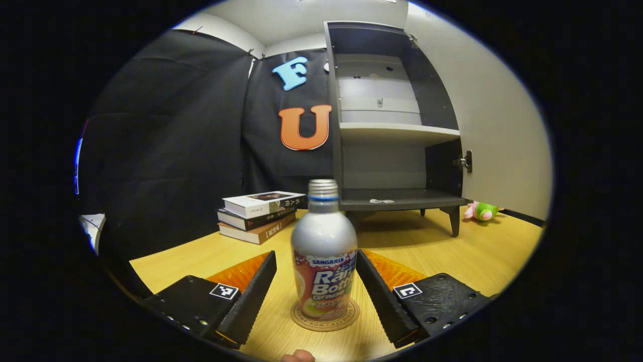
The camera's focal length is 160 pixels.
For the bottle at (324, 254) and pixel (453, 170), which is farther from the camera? Pixel (453, 170)
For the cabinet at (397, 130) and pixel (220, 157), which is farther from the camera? Pixel (220, 157)
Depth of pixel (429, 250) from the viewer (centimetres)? Roughly 29cm
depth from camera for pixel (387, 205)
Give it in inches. Roughly 14in
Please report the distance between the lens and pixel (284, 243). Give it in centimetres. Roughly 41cm
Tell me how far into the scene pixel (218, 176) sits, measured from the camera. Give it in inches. Roughly 28in
